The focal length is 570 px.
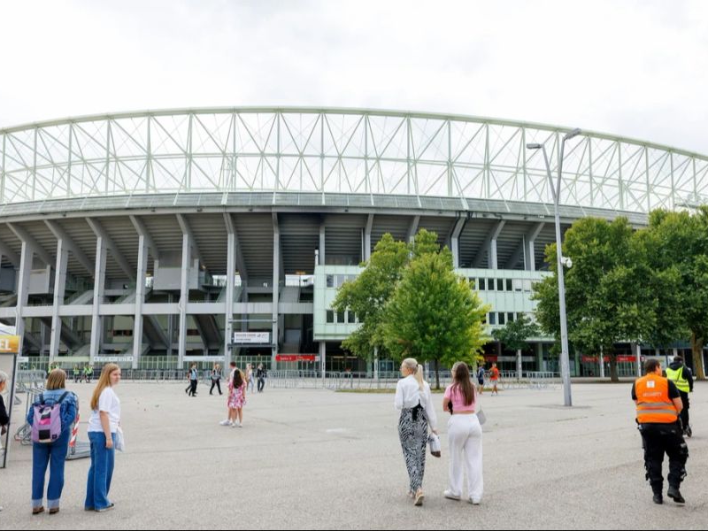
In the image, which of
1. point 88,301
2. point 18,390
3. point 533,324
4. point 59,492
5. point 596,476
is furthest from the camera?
point 88,301

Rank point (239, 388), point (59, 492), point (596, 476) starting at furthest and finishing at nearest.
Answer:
point (239, 388), point (596, 476), point (59, 492)

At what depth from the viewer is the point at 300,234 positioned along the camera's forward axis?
185 ft

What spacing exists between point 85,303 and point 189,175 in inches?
738

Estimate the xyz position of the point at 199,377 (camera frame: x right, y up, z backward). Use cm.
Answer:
(-1290, -935, -4764)

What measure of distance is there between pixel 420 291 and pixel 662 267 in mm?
24633

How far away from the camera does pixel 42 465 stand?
6033 mm

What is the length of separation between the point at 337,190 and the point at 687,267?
31248 millimetres

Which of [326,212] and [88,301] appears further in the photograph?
[88,301]

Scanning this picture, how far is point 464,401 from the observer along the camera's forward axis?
21.1 ft

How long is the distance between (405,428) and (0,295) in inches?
2886

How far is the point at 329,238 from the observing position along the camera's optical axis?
58.2 m

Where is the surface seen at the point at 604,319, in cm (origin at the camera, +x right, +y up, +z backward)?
(1688, -366, -3892)

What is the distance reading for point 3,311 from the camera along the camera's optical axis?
57.8 metres

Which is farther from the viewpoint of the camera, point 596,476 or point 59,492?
point 596,476

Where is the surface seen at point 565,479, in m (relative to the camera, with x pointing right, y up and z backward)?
(2.78, -2.82, -7.62)

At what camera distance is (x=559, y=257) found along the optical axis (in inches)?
841

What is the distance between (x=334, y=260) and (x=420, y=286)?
33.1 meters

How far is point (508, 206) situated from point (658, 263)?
603 inches

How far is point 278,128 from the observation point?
58.7 meters

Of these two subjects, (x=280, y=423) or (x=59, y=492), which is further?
(x=280, y=423)

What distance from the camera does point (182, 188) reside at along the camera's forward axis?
2275 inches

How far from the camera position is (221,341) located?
210ft
